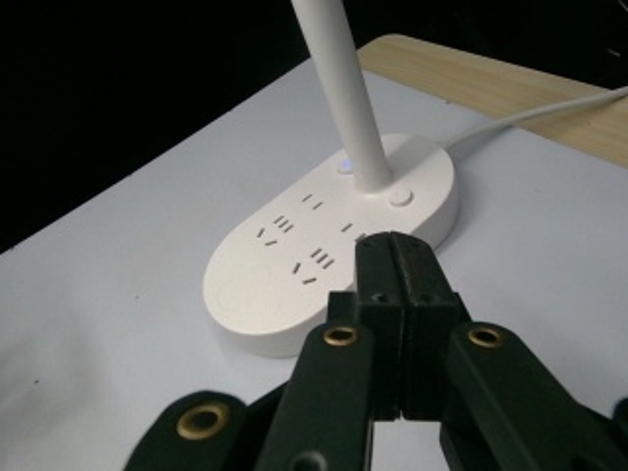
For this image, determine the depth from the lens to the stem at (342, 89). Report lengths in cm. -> 21.7 cm
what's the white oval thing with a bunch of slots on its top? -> a power strip with a pole on it
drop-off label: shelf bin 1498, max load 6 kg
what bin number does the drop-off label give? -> bin 1498
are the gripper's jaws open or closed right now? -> closed
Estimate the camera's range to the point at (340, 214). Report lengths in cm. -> 26.4 cm
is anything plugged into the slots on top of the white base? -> no, the slots i can see on top are all empty.
